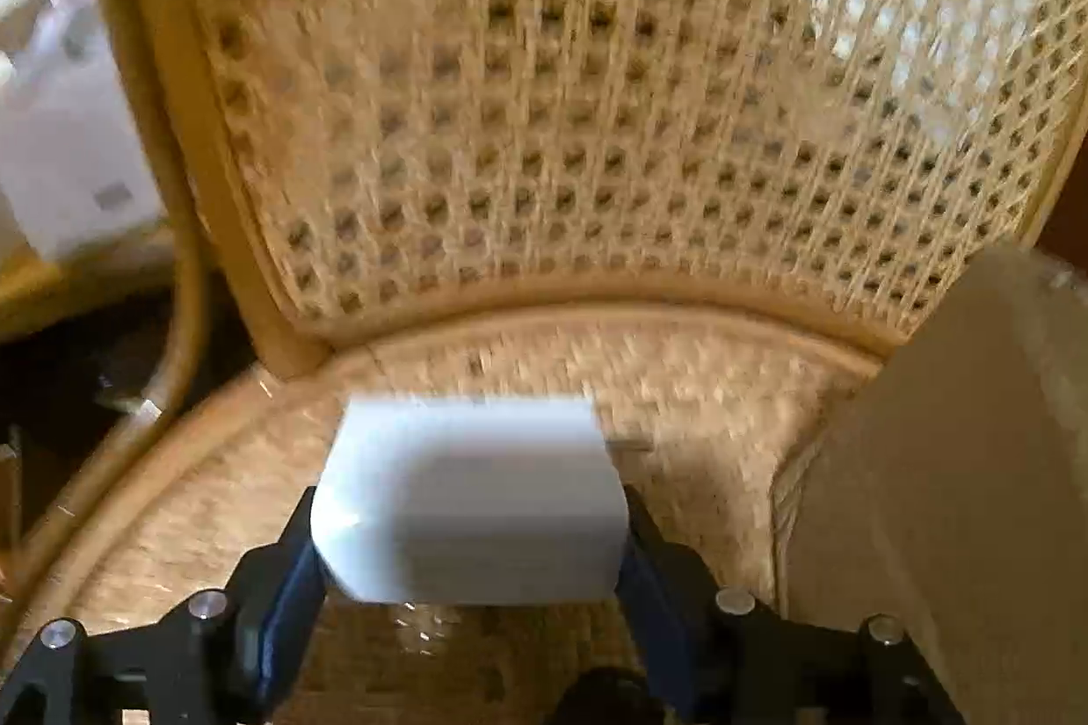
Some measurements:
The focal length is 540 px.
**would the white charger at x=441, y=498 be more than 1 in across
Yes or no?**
yes

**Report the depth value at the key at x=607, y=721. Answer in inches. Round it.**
4

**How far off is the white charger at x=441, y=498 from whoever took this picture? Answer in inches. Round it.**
4

